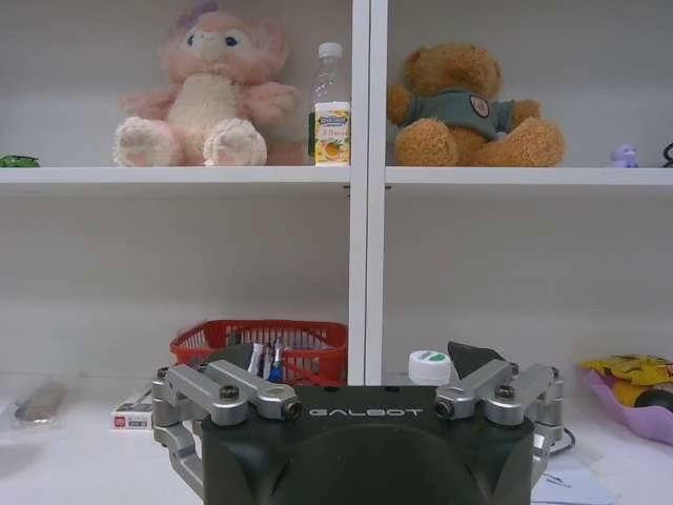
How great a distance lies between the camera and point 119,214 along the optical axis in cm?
72.8

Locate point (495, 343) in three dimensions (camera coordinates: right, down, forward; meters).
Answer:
(0.279, 0.149, 0.697)

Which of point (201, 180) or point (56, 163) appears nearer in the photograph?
point (201, 180)

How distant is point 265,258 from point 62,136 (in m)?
0.423

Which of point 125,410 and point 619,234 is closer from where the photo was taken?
point 125,410

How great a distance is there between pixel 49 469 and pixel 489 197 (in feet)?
2.189

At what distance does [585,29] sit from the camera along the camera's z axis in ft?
2.133

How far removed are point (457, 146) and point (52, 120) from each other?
0.693 meters

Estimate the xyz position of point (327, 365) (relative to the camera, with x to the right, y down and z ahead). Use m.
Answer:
(-0.005, 0.145, 0.543)

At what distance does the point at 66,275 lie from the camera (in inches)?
29.23

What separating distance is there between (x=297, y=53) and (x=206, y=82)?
0.186 m

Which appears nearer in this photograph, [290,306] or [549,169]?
[549,169]

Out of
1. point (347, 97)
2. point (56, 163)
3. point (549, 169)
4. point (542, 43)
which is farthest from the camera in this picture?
point (56, 163)

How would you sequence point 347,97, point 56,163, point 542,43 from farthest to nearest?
point 56,163
point 542,43
point 347,97

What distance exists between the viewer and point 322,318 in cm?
71.3

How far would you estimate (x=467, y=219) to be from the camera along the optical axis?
0.684 m

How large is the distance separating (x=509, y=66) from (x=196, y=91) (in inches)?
19.37

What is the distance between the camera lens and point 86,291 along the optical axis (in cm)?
74.2

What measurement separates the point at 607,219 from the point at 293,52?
0.583m

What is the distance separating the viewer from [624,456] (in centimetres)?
50.4

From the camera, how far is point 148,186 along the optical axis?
51.7 centimetres

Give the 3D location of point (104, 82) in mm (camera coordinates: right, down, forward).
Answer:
(-395, -302, 712)

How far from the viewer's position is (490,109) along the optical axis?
56.8cm
